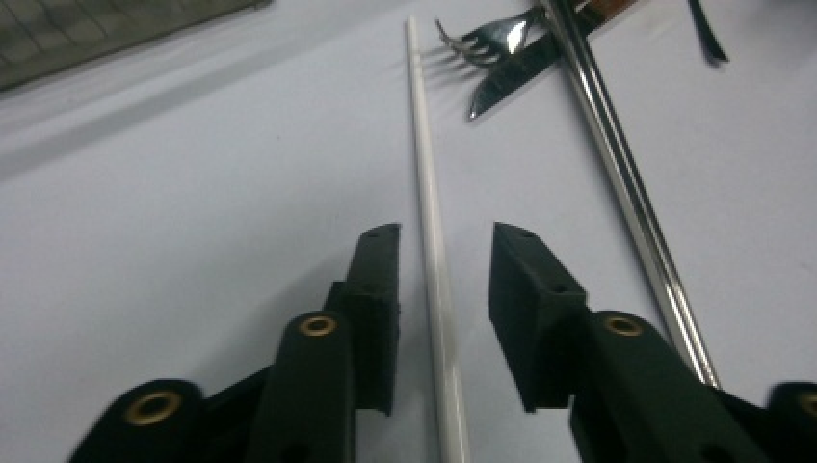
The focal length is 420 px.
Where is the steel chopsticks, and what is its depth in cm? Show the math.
Pixel: (619, 163)
Opposite edges: (616, 200), (645, 188)
Apparent size = √((645 − 616)² + (200 − 188)²) = 31 px
True size ≈ 1.3 cm
Distance = focal length × true size / apparent size = 420 × 1.3 / 31 = 17.6 cm
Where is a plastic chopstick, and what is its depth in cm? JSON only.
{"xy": [424, 203], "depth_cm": 14.6}
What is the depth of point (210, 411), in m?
0.061
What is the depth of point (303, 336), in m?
0.067
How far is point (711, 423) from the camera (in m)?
0.050
